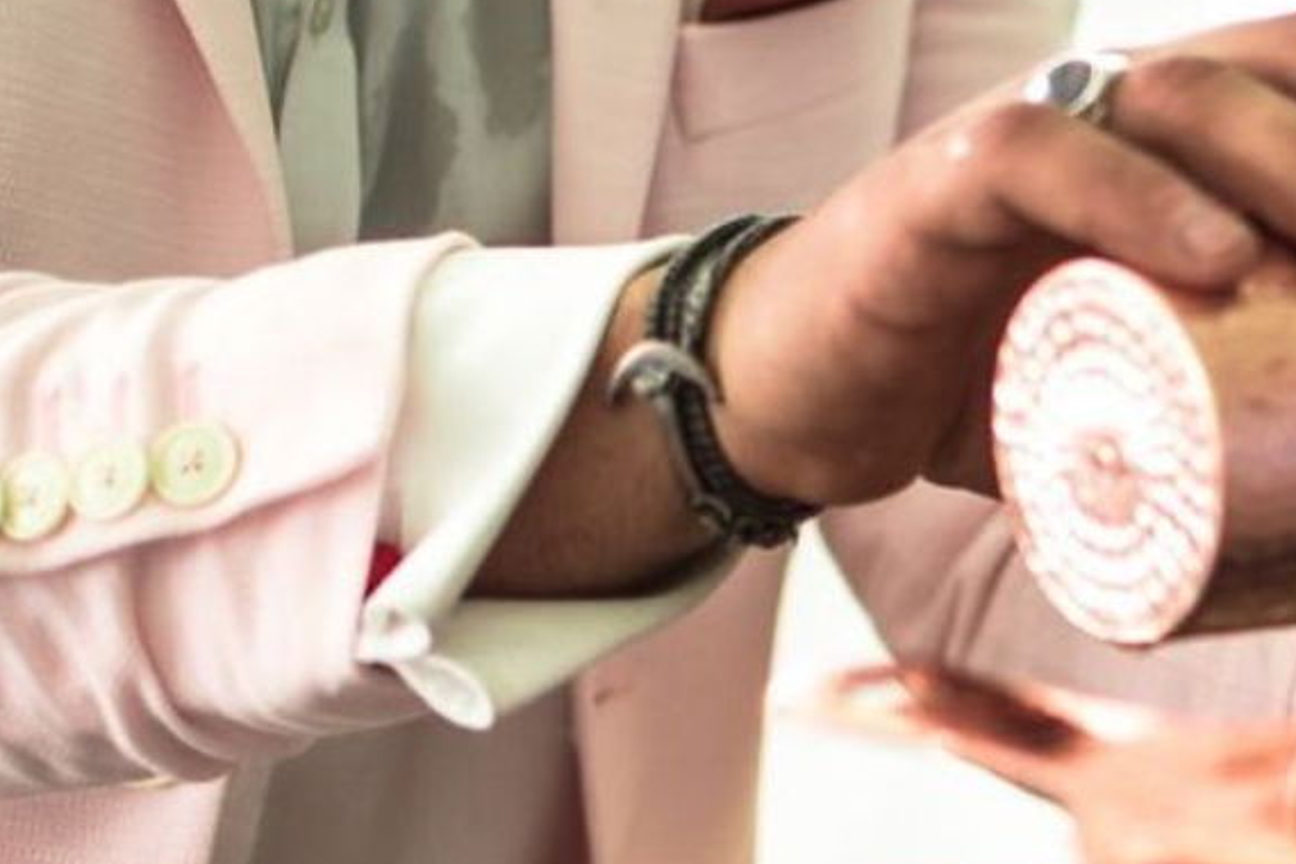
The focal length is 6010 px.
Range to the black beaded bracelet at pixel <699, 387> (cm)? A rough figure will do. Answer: 102
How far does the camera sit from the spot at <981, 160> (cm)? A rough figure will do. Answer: 95
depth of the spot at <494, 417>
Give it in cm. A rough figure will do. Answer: 102
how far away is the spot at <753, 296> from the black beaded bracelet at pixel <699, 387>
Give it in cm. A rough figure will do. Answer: 2
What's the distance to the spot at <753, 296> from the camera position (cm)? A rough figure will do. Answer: 102
